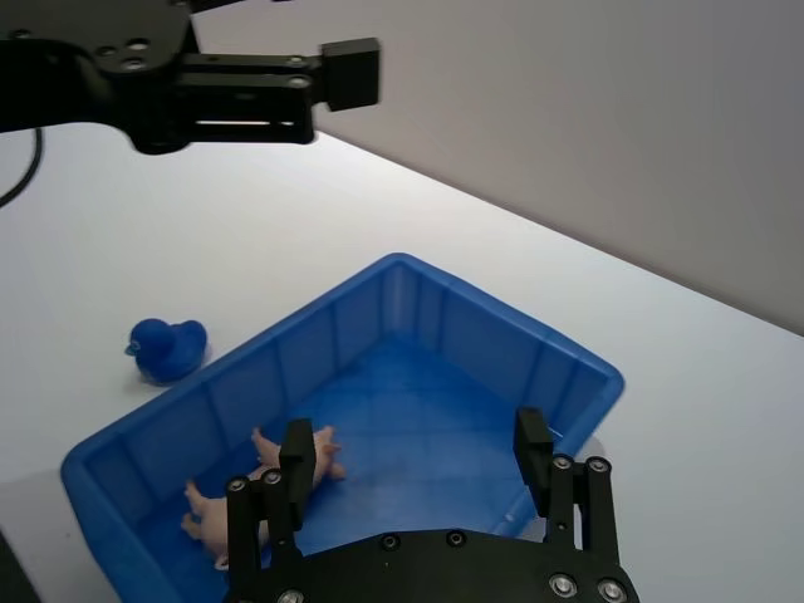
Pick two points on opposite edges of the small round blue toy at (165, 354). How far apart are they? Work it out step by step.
Actual size: about 4.3 cm
Opposite edges: (164, 384), (167, 325)
Apparent size = sqrt((167 - 164)^2 + (384 - 325)^2) = 59 px
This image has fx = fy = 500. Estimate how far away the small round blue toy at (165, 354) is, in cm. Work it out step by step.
Depth = focal length * actual size / apparent size = 500 * 4.3 / 59 = 36.4 cm
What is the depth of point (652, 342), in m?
0.401
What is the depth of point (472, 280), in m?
0.456
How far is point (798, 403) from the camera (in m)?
0.357
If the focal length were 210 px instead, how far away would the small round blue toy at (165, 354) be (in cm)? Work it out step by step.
Depth = focal length * actual size / apparent size = 210 * 4.3 / 59 = 15.3 cm
